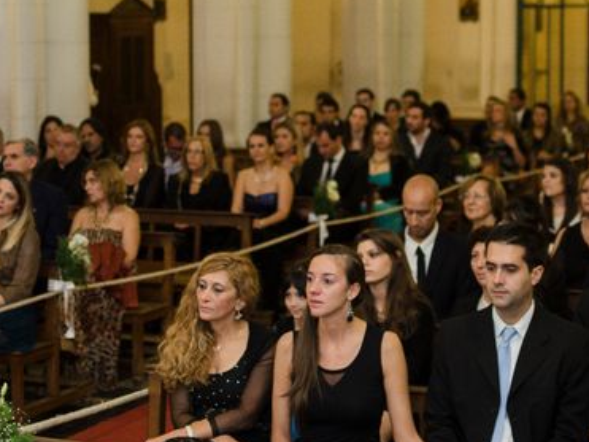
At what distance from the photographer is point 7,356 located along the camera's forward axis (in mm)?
10712

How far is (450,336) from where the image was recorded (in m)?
7.09

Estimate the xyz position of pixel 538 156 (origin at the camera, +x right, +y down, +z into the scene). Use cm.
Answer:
(293, -77, 1979)

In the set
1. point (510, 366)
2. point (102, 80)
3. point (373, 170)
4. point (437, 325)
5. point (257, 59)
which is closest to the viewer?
point (510, 366)

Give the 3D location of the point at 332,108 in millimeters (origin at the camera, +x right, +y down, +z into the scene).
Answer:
(458, -1346, 19945)

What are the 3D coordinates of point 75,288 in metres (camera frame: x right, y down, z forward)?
(-1.46, 0.45, 11.09)

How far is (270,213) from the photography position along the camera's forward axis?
1444 centimetres

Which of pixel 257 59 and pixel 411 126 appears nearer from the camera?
pixel 411 126

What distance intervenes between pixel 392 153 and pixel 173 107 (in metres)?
13.1

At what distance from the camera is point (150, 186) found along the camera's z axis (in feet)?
47.6

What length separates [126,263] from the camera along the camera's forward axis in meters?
11.9

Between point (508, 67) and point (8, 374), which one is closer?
point (8, 374)

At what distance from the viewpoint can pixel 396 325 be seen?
819cm

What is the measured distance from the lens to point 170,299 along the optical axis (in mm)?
12974

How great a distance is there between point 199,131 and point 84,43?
1.49 m

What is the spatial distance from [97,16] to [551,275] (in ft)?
56.5

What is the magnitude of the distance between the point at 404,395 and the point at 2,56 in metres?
9.91

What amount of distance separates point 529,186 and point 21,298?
940 cm

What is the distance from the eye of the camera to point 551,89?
29.7 metres

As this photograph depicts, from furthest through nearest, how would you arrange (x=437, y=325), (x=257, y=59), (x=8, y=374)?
(x=257, y=59) → (x=8, y=374) → (x=437, y=325)

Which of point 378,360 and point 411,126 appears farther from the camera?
point 411,126

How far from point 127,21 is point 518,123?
7.12m

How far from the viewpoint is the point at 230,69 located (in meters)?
20.4
